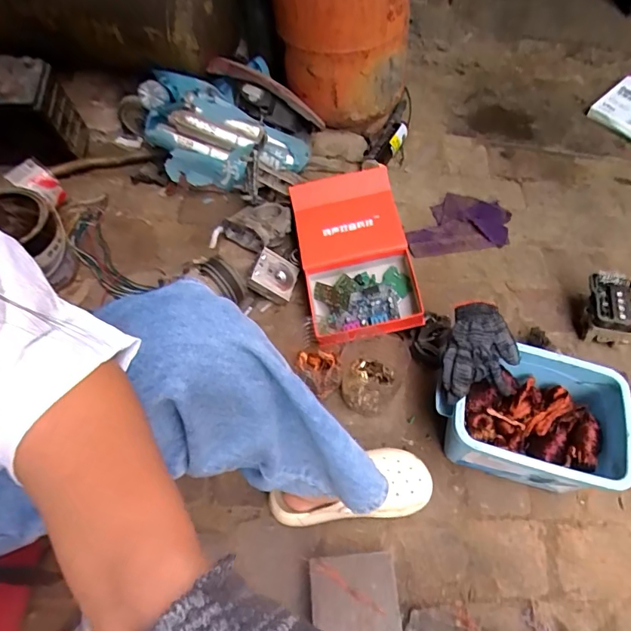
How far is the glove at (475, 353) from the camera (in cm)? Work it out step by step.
Edges: (462, 304), (461, 398)
Actual size ≈ 15.3 cm
Size in the image = √((462 − 461)² + (398 − 304)²) = 94 px
Focal length ≈ 460 px
Depth = focal length × actual size ÷ size in the image = 460 × 15.3 ÷ 94 = 74.9 cm
